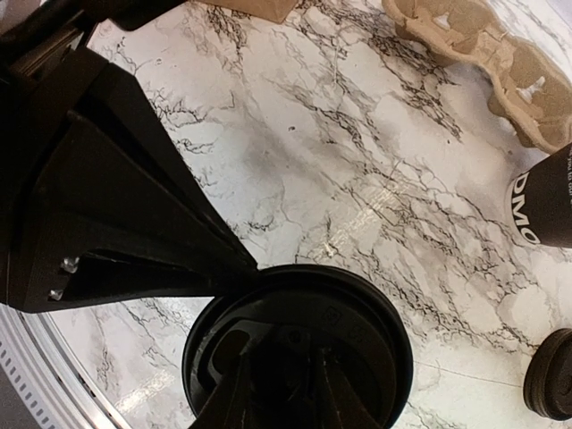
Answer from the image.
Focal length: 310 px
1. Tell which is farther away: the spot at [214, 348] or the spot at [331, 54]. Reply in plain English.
Of the spot at [214, 348] and the spot at [331, 54], the more remote from the camera is the spot at [331, 54].
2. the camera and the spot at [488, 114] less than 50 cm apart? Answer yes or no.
Yes.
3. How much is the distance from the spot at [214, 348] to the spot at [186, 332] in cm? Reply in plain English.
The direct distance between the spot at [214, 348] and the spot at [186, 332] works out to 14.1 cm.
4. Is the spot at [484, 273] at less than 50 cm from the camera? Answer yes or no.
Yes.
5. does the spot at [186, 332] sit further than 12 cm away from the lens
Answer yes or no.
Yes.
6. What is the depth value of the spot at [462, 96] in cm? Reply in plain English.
The spot at [462, 96] has a depth from the camera of 23.0 cm.
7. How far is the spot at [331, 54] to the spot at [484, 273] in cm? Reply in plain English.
The vector from the spot at [331, 54] to the spot at [484, 273] has a length of 22.5 cm.
